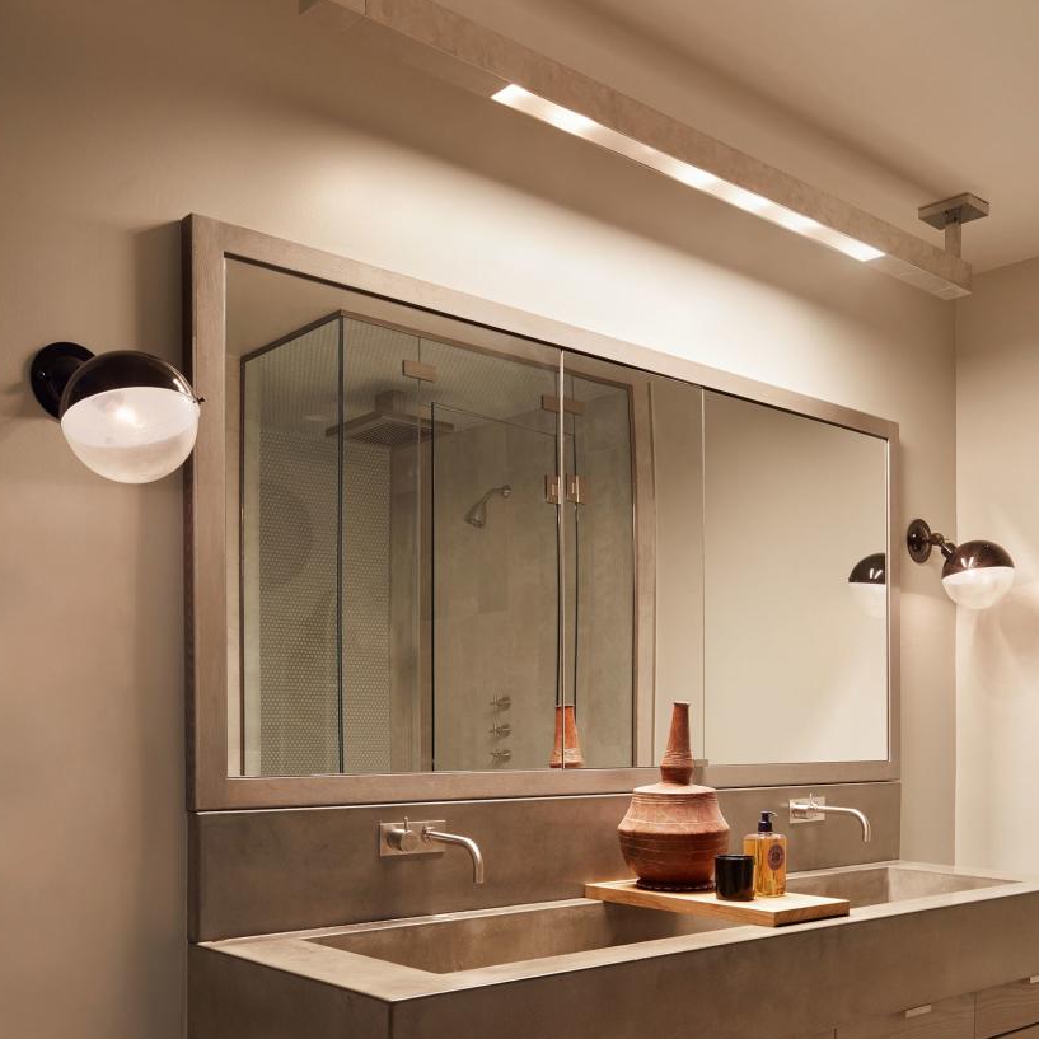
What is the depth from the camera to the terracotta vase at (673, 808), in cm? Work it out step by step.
Edges: (688, 704), (626, 863)
Actual span parallel to the image plane ≈ 32.5 cm
Span in pixels = √((688 - 626)² + (863 - 704)²) = 171 px
Focal length ≈ 1250 px
Depth = focal length × actual span / span in pixels = 1250 × 32.5 / 171 = 237.6 cm
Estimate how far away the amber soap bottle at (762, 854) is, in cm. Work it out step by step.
Edges: (765, 810), (764, 897)
Actual span parallel to the image plane ≈ 16.0 cm
Span in pixels = √((765 - 764)² + (897 - 810)²) = 87 px
Depth = focal length × actual span / span in pixels = 1250 × 16.0 / 87 = 229.9 cm
